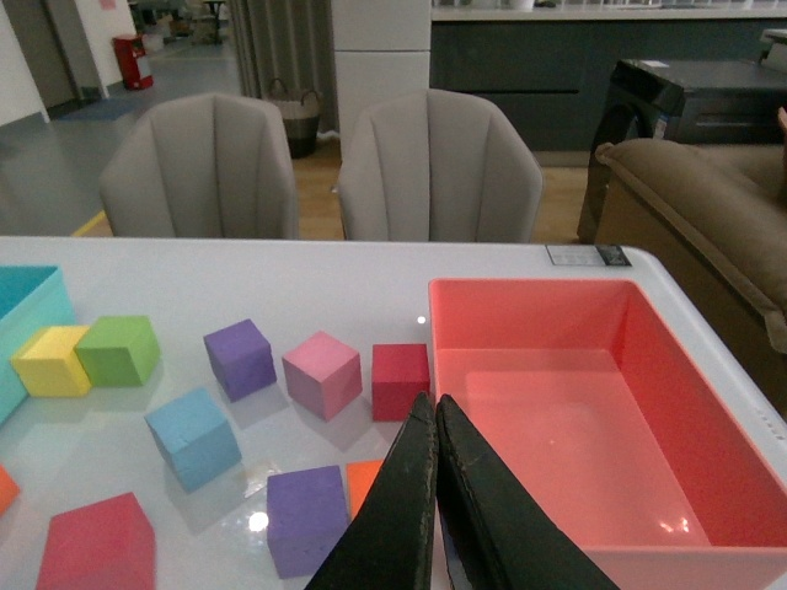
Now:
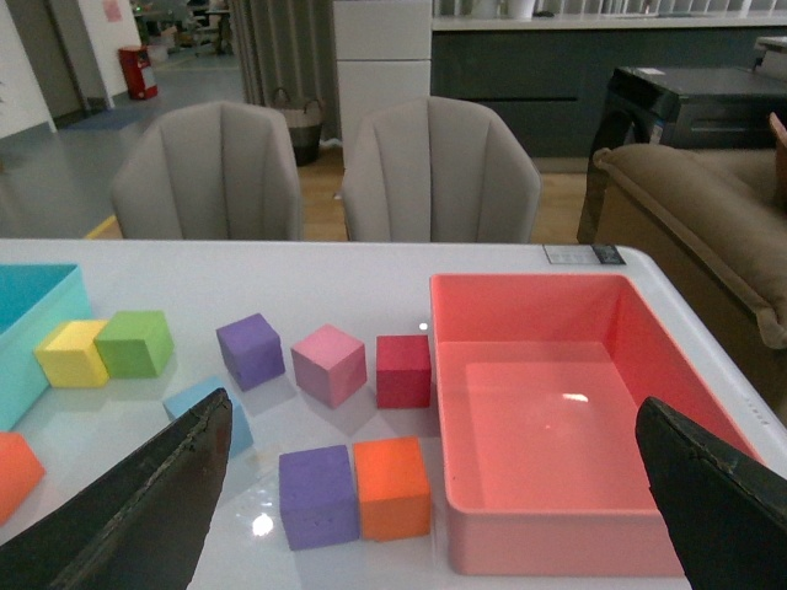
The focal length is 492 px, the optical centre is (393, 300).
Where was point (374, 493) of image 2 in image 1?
hidden
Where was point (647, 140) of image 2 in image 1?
[650, 135]
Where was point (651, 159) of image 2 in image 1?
[655, 154]
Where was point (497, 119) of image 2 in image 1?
[498, 113]
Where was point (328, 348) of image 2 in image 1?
[321, 358]
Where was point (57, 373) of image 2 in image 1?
[35, 382]
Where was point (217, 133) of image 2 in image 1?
[209, 126]
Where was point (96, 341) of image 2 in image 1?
[77, 348]
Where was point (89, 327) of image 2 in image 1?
[69, 334]
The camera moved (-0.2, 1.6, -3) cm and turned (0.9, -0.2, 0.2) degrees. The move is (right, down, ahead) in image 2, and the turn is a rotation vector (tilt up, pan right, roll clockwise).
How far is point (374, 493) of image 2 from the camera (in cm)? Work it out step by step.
In image 1: hidden, so can't triangulate
Depth ≈ 40.2 cm
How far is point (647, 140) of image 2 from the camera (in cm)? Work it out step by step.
In image 1: (650, 135)
Lens distortion: small
With the camera's turn undone = (650, 135) rotated by (-0.9, 0.2, -0.2) degrees = (650, 142)
Parallax in x = 650 - 647 = 3 px, too small to triangulate
Depth ≈ 181.5 cm
